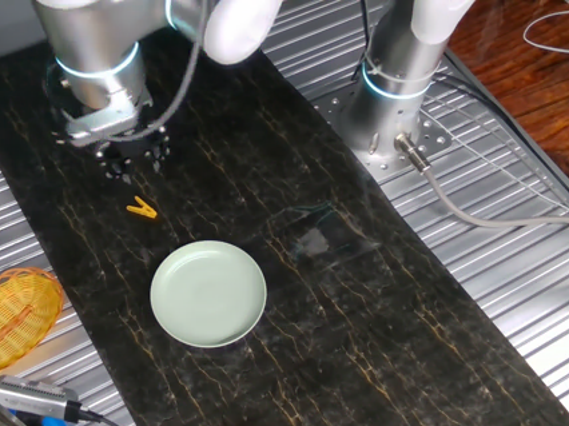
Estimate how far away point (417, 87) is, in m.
1.063
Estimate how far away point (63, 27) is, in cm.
64.0
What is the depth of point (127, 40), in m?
0.699
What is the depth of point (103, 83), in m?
0.732
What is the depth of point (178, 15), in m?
0.662
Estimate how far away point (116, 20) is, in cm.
65.5
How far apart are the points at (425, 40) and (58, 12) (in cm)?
58.9
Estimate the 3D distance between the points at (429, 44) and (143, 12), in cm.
51.2
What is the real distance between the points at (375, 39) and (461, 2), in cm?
15.6
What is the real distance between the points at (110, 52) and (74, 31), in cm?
5.4
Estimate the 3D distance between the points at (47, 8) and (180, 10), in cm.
13.6
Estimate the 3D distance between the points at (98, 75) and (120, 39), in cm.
5.5
